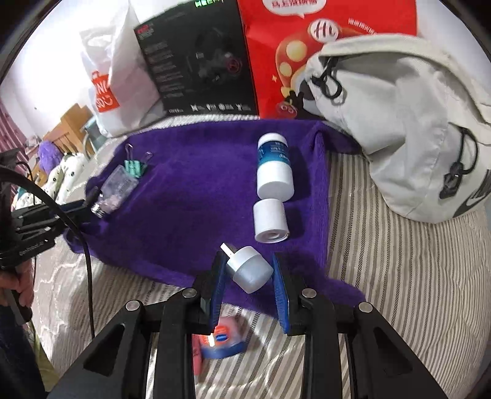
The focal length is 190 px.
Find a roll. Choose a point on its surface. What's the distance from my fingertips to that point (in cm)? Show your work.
Where the fingertips would meet: pixel (251, 260), depth ≈ 12.9 cm
Roll: pixel (270, 216), depth ≈ 15.6 cm
Ahead = object depth − fingertip depth = 15.6 − 12.9 = 2.7 cm
Right of the fingertips ≈ 1.6 cm
Down from the fingertips ≈ -3.0 cm
Total distance = √(ahead² + right² + down²) = √(2.7² + 1.6² + (-3.0)²) = 4.3 cm
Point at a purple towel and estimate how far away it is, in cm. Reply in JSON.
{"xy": [191, 203], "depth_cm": 21.3}
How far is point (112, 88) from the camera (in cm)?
23.6
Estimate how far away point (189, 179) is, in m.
0.23
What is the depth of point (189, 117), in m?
0.34
